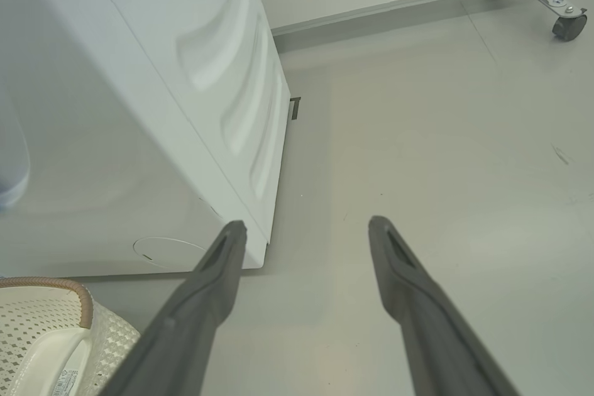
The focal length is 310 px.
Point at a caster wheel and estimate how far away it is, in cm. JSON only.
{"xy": [567, 29], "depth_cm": 63.2}
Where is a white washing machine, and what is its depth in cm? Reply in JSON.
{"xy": [98, 92], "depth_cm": 21.7}
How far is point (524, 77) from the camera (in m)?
0.615
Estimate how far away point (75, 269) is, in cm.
49.6
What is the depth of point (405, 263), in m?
0.087
